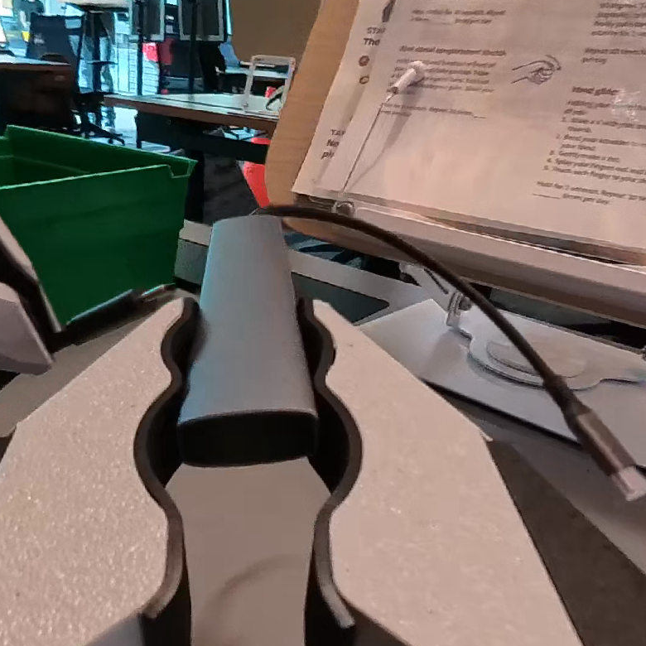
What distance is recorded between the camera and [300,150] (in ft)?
1.355

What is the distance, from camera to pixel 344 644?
7.0 centimetres

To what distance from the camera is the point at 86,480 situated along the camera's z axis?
82mm

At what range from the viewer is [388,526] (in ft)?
0.262

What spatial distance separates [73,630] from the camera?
63mm
